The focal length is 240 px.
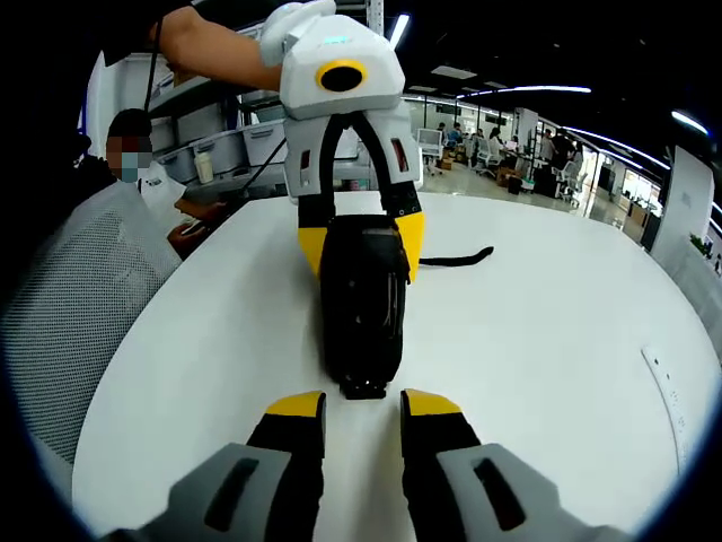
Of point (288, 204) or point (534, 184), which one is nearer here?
point (288, 204)

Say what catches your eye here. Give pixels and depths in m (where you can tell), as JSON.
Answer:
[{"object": "tape measure", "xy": [363, 296], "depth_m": 0.115}, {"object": "mesh chair", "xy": [68, 306]}, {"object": "seated person", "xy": [125, 169]}]

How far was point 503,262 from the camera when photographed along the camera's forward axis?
0.26m

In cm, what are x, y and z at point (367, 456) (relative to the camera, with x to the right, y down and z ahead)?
(0.1, 9.5, 10.2)

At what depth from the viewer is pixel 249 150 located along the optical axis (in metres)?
1.01

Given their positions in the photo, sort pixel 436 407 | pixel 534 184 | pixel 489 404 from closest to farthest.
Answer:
1. pixel 436 407
2. pixel 489 404
3. pixel 534 184

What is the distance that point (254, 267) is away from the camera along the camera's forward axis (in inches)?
9.86

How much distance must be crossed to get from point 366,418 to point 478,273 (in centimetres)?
18.7

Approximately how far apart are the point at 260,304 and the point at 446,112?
21.417 ft

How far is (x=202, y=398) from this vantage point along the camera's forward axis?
0.12m

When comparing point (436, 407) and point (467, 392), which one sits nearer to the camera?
point (436, 407)

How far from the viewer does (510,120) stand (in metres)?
4.21

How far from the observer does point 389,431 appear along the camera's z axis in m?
0.11

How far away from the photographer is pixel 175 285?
225 mm

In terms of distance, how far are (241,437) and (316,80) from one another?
0.696ft

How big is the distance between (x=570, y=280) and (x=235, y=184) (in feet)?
3.72

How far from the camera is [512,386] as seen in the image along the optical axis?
0.424 feet

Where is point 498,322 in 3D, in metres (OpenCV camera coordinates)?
(0.113, 0.037, 0.179)
